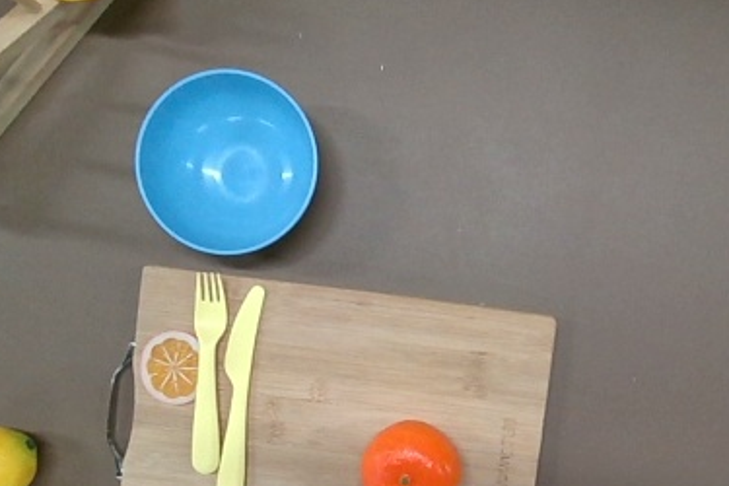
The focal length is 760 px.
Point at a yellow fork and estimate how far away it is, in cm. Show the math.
Position in the image: (208, 294)
Opposite edges: (206, 473), (211, 273)
Size in pixels = √((211 − 206)² + (473 − 273)²) = 200 px
Physical size ≈ 16.0 cm
Depth = focal length × physical size ÷ size in pixels = 760 × 16.0 ÷ 200 = 60.8 cm
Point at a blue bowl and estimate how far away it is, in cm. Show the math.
Position in the image: (226, 138)
Opposite edges: (226, 69), (226, 253)
Size in pixels = 253 − 69 = 184 px
Physical size ≈ 13.7 cm
Depth = focal length × physical size ÷ size in pixels = 760 × 13.7 ÷ 184 = 56.6 cm
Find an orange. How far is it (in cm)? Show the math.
Position in the image: (411, 463)
Opposite edges: (362, 470), (461, 470)
Size in pixels = 461 − 362 = 99 px
Physical size ≈ 7.3 cm
Depth = focal length × physical size ÷ size in pixels = 760 × 7.3 ÷ 99 = 56.0 cm
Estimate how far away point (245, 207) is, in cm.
59.7
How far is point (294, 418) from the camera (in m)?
0.60
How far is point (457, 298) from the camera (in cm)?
61.0
